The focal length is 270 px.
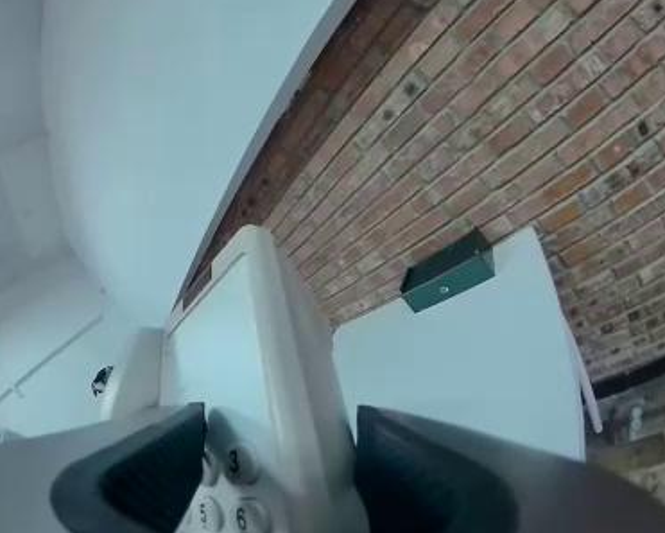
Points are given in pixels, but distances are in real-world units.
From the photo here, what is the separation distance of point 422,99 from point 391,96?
0.255ft

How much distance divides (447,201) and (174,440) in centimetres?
79.8

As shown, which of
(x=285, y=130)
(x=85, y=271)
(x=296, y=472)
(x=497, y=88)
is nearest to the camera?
(x=296, y=472)

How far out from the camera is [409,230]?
2.717 ft

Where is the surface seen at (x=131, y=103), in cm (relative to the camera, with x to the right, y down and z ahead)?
(-76.9, -67.8, 80.3)

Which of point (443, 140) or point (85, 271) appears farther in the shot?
point (85, 271)

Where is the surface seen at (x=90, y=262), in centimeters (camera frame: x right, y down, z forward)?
(-258.3, -6.1, 219.7)

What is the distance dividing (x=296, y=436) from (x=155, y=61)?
1.114m

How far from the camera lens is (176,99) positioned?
0.724 meters

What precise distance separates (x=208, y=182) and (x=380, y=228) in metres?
0.613

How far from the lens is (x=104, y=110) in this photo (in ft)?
2.896

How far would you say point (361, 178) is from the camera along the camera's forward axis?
0.808 meters

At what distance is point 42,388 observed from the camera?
1.651 metres

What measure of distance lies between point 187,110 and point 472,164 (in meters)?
0.860

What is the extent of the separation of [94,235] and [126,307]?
92.0 centimetres

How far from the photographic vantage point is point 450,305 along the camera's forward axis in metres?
0.688

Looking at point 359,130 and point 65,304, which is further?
point 65,304

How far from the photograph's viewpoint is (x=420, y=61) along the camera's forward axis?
1.893 ft

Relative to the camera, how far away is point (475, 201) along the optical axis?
70.2 cm

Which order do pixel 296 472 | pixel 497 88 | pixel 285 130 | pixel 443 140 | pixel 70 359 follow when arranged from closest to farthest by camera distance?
pixel 296 472
pixel 497 88
pixel 443 140
pixel 285 130
pixel 70 359

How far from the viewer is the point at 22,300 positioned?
5.959 ft

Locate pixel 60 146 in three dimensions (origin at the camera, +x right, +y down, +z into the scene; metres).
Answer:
(-1.896, -0.916, 1.247)

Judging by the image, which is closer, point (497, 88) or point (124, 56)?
point (497, 88)
